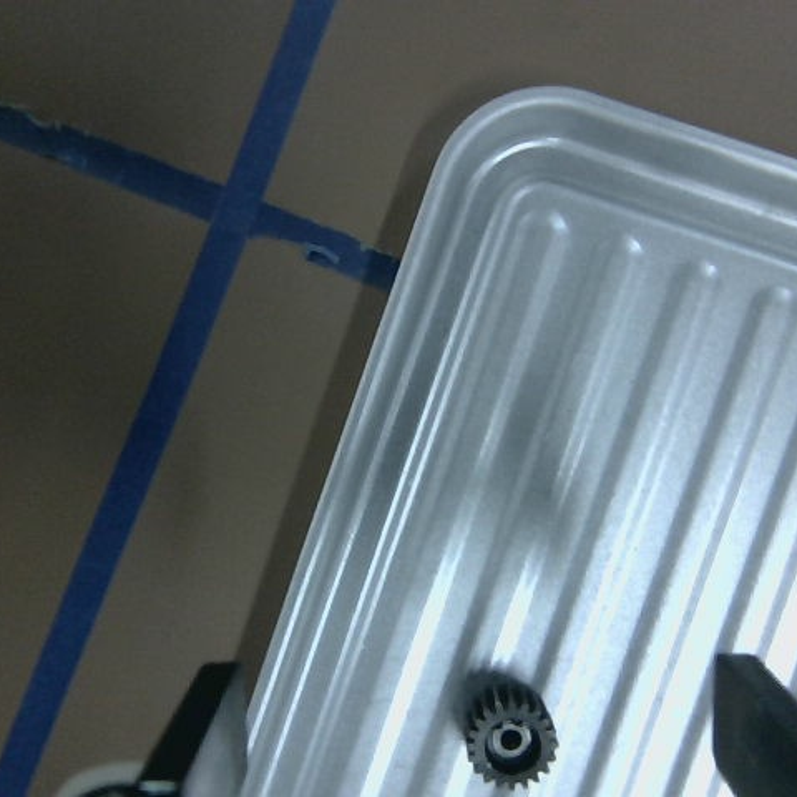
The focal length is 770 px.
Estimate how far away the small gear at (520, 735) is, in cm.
18.2
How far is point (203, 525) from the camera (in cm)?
19.6
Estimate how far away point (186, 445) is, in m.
0.196
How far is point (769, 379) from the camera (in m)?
0.189
